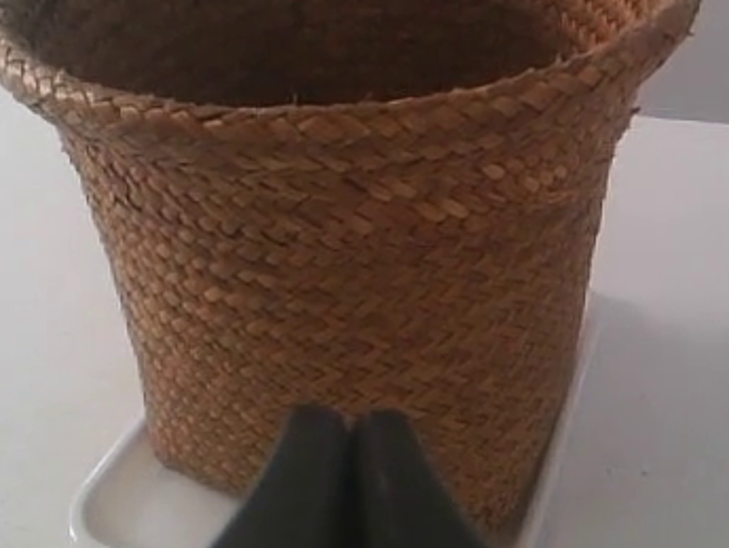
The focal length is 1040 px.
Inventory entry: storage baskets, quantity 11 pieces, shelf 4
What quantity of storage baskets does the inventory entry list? The entry lists 11 pieces.
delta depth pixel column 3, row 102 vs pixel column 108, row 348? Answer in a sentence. Behind pixel column 108, row 348, at a greater camera distance, sits pixel column 3, row 102, by 26.2cm.
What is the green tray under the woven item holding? The tray is white, not green; it holds a brown woven basket.
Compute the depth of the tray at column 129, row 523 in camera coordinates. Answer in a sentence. The tray at column 129, row 523 lies at roughly 46.4cm from the camera.
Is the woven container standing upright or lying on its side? It is standing upright.
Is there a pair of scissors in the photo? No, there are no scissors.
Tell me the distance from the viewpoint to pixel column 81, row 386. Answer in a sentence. From where the picture was taken, pixel column 81, row 386 is about 54.0cm away.
